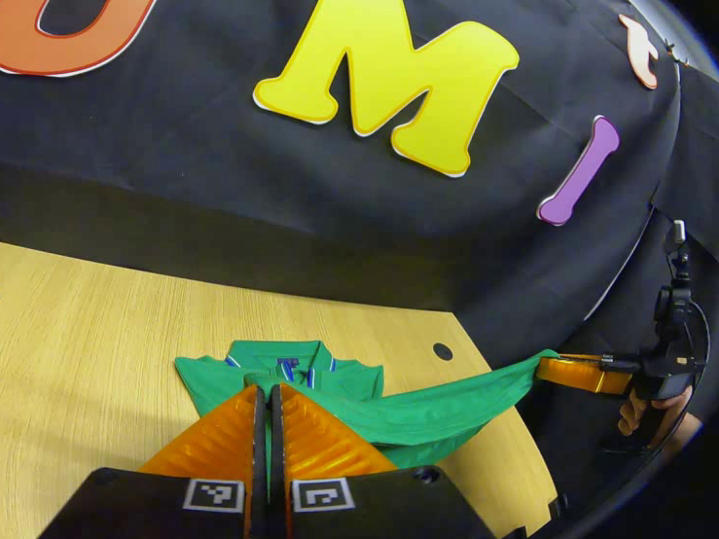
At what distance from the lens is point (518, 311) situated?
0.570m

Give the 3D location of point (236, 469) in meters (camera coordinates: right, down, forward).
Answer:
(-0.030, 0.066, 0.067)

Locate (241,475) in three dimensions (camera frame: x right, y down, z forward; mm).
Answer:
(-28, 66, 65)

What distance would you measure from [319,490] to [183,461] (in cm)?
4.4

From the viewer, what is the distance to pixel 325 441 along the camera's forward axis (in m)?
0.089

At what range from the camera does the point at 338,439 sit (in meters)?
0.091

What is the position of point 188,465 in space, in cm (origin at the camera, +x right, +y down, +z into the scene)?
(-4.5, 6.8, 6.5)

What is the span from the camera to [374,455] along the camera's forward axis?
0.084 metres

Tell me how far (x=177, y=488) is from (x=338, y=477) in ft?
0.144

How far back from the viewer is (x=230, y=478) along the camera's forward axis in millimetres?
63

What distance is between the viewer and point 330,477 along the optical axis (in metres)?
0.070

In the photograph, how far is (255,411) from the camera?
107mm

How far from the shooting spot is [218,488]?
5.2 centimetres

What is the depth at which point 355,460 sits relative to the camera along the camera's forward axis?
8.0 cm
